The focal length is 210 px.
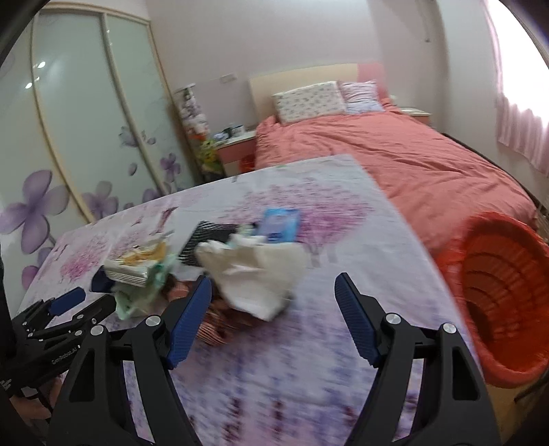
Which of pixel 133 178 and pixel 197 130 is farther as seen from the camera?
pixel 197 130

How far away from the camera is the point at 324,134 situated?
1424mm

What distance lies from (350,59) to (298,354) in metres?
2.544

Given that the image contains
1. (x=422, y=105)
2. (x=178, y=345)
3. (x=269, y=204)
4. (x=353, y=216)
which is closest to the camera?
(x=178, y=345)

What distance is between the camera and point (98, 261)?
349mm

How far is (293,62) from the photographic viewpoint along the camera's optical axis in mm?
1722

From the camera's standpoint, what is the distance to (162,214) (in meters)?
0.436

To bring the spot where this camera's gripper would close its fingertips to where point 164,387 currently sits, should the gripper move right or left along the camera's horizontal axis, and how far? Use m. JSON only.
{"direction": "left", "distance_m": 0.034}

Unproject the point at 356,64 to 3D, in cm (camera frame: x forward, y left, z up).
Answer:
(166.1, -87.4, 169.8)

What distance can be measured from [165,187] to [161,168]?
0.574 feet

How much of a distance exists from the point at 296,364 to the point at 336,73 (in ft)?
7.800

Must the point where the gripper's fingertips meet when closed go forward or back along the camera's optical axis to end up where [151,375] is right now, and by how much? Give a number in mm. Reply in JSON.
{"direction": "back", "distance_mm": 85}

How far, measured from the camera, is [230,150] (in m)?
1.944

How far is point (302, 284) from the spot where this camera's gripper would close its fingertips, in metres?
0.100

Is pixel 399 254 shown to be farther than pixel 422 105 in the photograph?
No

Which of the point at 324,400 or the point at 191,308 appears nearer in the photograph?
the point at 191,308

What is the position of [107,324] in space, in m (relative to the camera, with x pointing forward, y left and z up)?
(0.214, 0.250, -0.151)

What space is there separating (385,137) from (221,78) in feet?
5.644

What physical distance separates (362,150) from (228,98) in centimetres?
159.2

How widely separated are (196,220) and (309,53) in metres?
2.240

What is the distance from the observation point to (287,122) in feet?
5.913

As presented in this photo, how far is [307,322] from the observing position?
0.184m

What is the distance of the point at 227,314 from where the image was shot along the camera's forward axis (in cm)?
17.0

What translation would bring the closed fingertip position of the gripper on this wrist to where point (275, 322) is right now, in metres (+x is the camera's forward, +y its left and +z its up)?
(0.062, 0.000, -0.061)

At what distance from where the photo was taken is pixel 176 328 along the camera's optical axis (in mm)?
70

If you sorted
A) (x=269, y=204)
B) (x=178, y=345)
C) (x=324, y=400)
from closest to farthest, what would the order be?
(x=178, y=345), (x=324, y=400), (x=269, y=204)

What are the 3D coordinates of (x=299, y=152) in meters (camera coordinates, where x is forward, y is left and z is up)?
(1.209, -0.150, 0.422)
